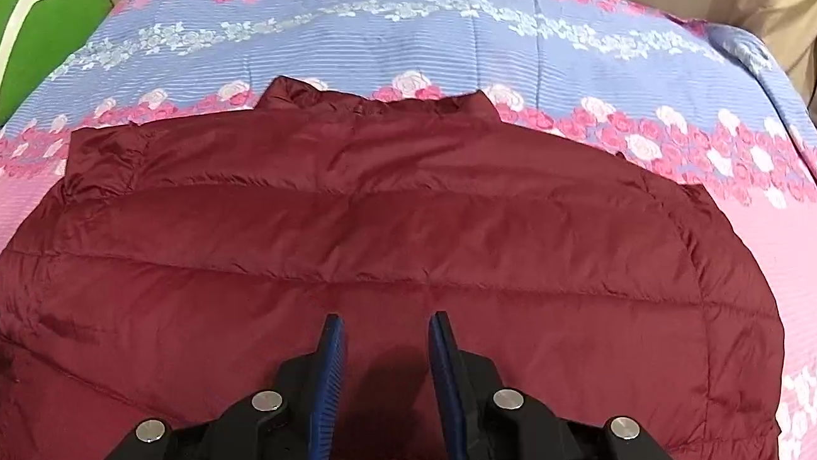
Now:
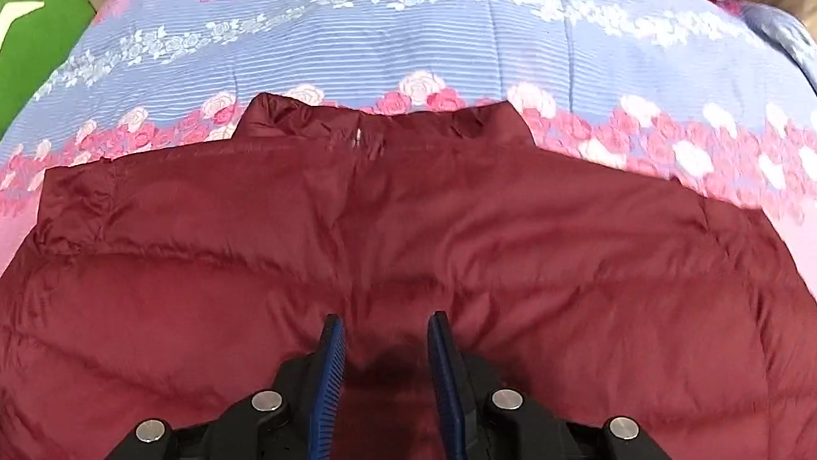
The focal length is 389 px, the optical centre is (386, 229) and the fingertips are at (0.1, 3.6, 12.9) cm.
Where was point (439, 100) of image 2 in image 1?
[425, 94]
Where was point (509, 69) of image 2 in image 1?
[486, 72]
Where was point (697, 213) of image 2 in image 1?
[638, 180]
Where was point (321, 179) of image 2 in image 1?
[329, 145]
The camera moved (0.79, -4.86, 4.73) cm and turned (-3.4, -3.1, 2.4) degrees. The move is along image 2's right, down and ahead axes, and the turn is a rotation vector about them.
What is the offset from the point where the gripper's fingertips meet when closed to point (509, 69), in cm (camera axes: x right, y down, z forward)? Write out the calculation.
Match in image 1: (486, 72)
Lens distortion: noticeable, but triangulation still works here
With the camera's turn undone = (486, 72) rotated by (3.4, 3.1, -2.4) degrees = (504, 37)
Disparity in y = 37 - 69 = -32 px
Pixels from centre = 37 - 229 = -192 px
Depth = (focal length * move down - pixels from centre * move ahead) / disparity = (389 * (-4.86) - (-192) * 4.73) / (-32) = (-1890.54 - (-908.16)) / (-32) = -982.38 / (-32) = 30.7 cm
Right of the camera: about 10.8 cm
Down from the camera: about -14.0 cm
Offset = (right, down, depth) - fingertips = (10.8, -14.0, 30.7) - (0.1, 3.6, 12.9) = (10.7, -17.6, 17.8) cm
Would closing now pinch that exact spot? no
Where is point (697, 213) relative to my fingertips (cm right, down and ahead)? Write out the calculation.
Match in image 1: (638, 180)
Lens distortion: too large to triangulate
Estimated depth: about 17.0 cm
Right of the camera: about 17.9 cm
Down from the camera: about -0.9 cm
Offset = (right, down, depth) - fingertips = (17.9, -0.9, 17.0) - (0.1, 3.6, 12.9) = (17.8, -4.5, 4.1) cm
Would closing now pinch that exact spot? no
